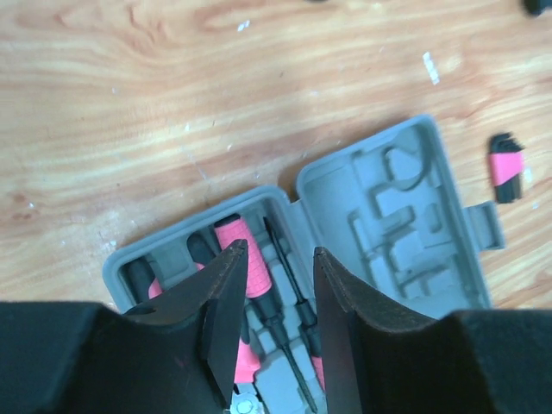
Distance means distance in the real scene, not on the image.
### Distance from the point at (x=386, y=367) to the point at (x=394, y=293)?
Approx. 22.8 cm

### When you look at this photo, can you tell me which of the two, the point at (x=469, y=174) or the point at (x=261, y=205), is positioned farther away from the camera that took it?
The point at (x=469, y=174)

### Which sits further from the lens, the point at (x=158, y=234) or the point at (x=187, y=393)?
The point at (x=158, y=234)

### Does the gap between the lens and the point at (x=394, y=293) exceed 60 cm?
No

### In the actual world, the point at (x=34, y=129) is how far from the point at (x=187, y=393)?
Approx. 20.4 cm

